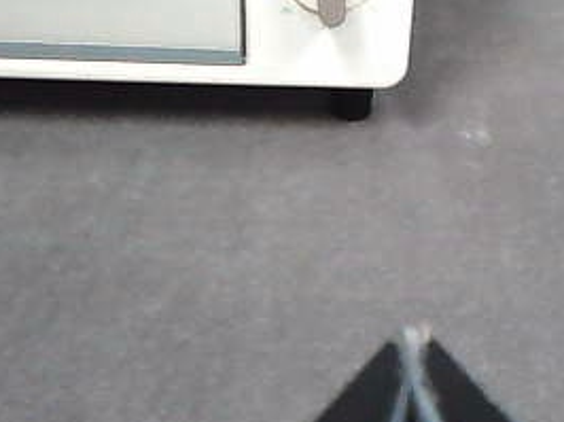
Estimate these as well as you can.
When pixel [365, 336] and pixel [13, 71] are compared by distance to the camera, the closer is pixel [365, 336].
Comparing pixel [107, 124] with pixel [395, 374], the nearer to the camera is pixel [395, 374].
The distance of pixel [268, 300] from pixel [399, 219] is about 0.066 metres.
